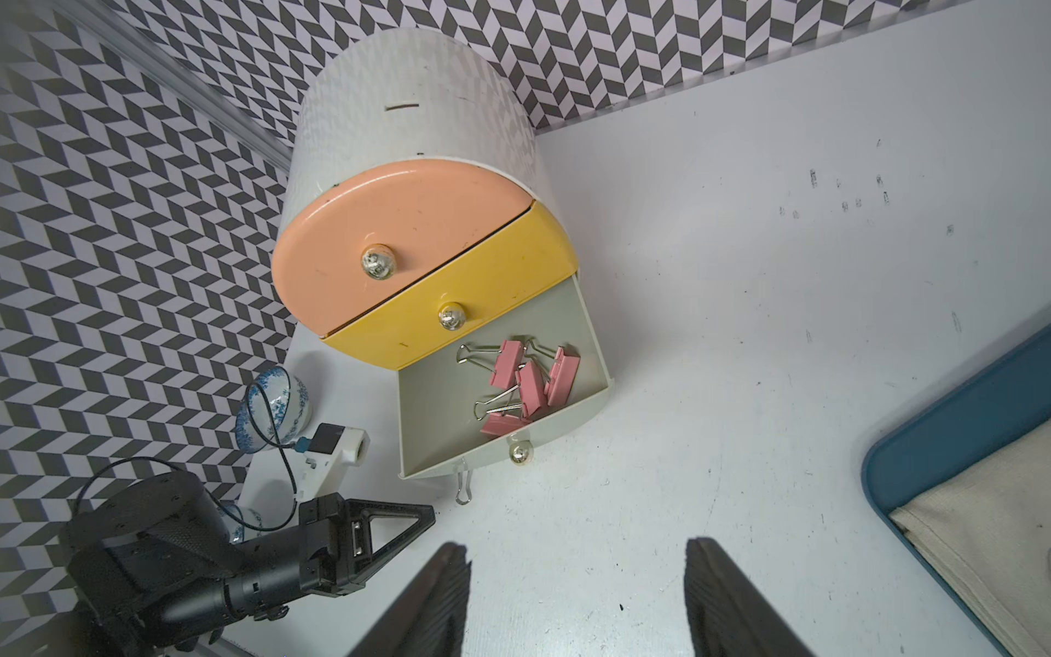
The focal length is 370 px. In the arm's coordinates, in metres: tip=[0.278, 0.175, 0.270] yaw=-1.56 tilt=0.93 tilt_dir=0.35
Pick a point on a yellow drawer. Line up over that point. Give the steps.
Yellow drawer: pixel (520, 261)
Where the gripper would land: (669, 519)
Gap right in the picture ≈ -0.081 m
Gap up in the picture ≈ 0.181 m
Picture right, in the arm's axes = (cos(yaw), sin(yaw)) = (cos(-1.56), sin(-1.56)) = (0.011, -1.000)
Picture up, in the arm's axes = (-sin(yaw), cos(yaw)) = (1.000, 0.011)
Move = gap right · picture right + gap up · picture up = -0.081 · (0.011, -1.000) + 0.181 · (1.000, 0.011) = (0.180, 0.083) m
Target = tip + move = (0.278, 0.175) + (0.180, 0.083) = (0.458, 0.258) m
Distance to move = √(0.180² + 0.083²) = 0.198 m
Lined up before the move (within 0.02 m)? 0.198 ≥ 0.02, so no
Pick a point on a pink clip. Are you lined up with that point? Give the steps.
Pink clip: pixel (501, 379)
Where the gripper would land: (669, 519)
Gap right in the picture ≈ -0.149 m
Gap up in the picture ≈ 0.121 m
Picture right, in the arm's axes = (cos(yaw), sin(yaw)) = (cos(-1.56), sin(-1.56)) = (0.011, -1.000)
Picture up, in the arm's axes = (-sin(yaw), cos(yaw)) = (1.000, 0.011)
Move = gap right · picture right + gap up · picture up = -0.149 · (0.011, -1.000) + 0.121 · (1.000, 0.011) = (0.119, 0.150) m
Target = tip + move = (0.278, 0.175) + (0.119, 0.150) = (0.397, 0.325) m
Distance to move = √(0.119² + 0.150²) = 0.191 m
Lined up (within 0.02 m)? 0.191 ≥ 0.02, so no
